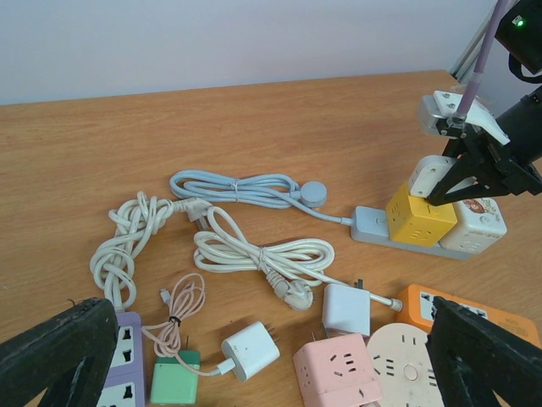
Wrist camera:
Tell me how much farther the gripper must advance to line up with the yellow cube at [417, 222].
28 cm.
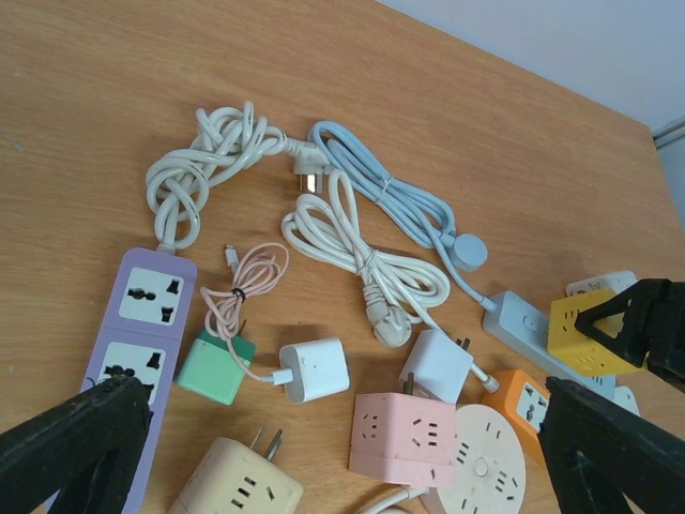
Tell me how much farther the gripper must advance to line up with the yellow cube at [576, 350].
23 cm.
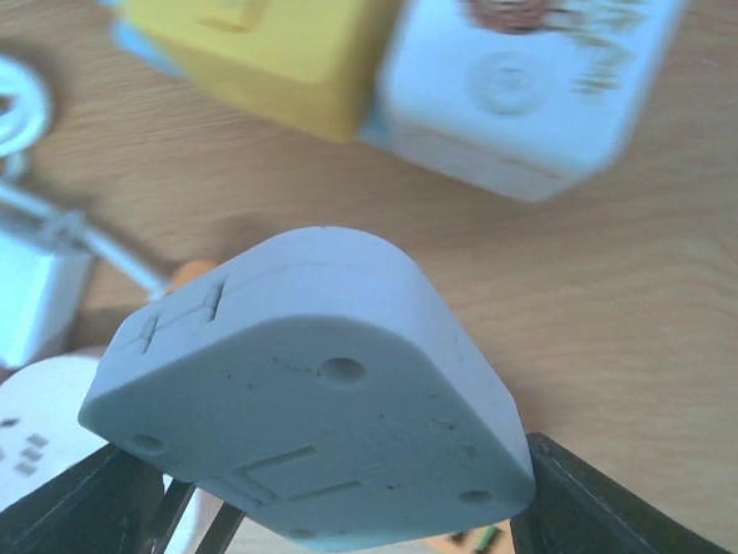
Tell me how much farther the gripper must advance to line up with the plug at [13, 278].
10 cm.
